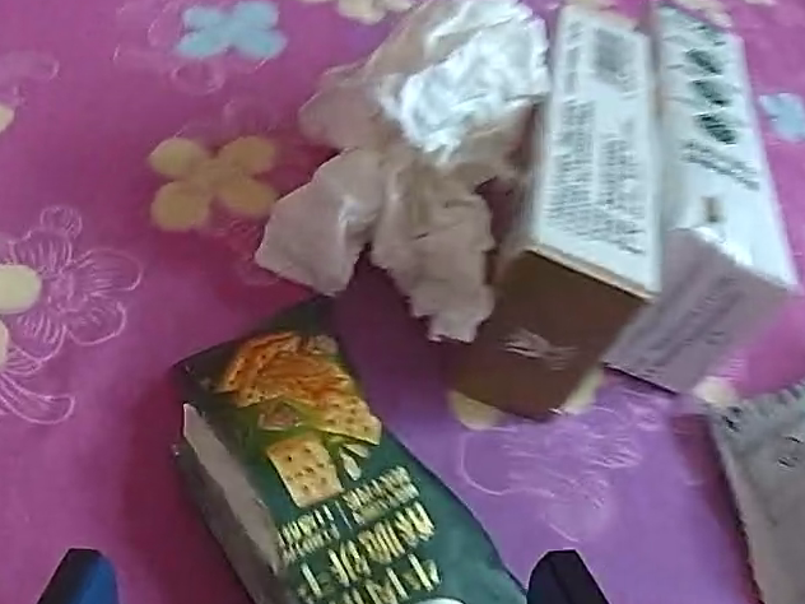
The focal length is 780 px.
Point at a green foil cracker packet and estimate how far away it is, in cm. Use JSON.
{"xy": [336, 524], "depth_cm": 13.5}
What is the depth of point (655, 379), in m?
0.184
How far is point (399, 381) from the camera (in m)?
0.177
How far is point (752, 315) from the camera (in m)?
0.159
